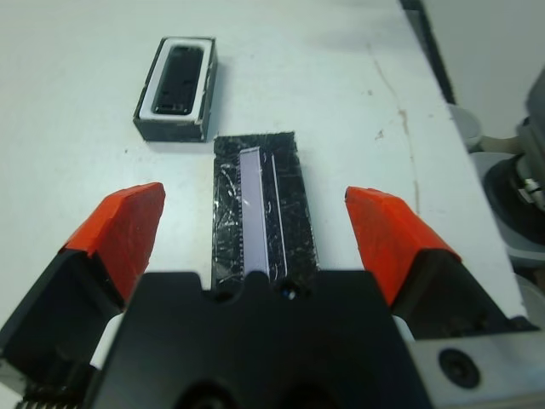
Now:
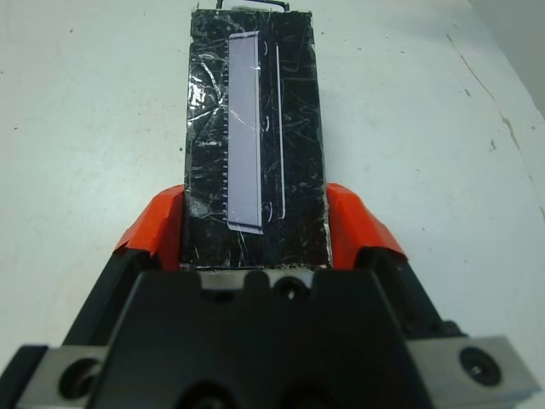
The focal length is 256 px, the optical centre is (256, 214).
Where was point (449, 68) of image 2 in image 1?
[359, 73]
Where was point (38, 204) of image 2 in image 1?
[27, 193]
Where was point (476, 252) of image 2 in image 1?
[338, 217]
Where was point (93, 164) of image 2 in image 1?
[64, 166]
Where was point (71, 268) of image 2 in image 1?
[43, 232]
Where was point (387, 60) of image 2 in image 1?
[303, 72]
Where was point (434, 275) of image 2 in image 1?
hidden
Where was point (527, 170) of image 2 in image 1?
[410, 152]
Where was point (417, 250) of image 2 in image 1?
hidden
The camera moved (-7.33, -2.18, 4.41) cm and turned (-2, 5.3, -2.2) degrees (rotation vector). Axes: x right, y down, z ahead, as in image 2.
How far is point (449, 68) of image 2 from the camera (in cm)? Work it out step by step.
Match in image 1: (359, 73)
Lens distortion: small
Without the rotation = (359, 73) rotated by (2, -5.3, 2.2) degrees = (339, 70)
Disparity in x = 339 − 449 = -110 px
Pixels from centre = 339 − 256 = 83 px
Depth = (focal length × move right − pixels from centre × move ahead) ÷ disparity = (256 × (-7.33) − 83 × 4.41) ÷ (-110) = (-1876.48 − 366.03) ÷ (-110) = -2242.51 ÷ (-110) = 20.4 cm
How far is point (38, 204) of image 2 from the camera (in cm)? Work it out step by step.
Match in image 1: (27, 193)
Lens distortion: small
Without the rotation = (27, 193) rotated by (2, -5.3, 2.2) degrees = (-19, 171)
Disparity in x = -19 − 38 = -57 px
Pixels from centre = -19 − 256 = -275 px
Depth = (focal length × move right − pixels from centre × move ahead) ÷ disparity = (256 × (-7.33) − (-275) × 4.41) ÷ (-57) = (-1876.48 − (-1212.75)) ÷ (-57) = -663.73 ÷ (-57) = 11.6 cm
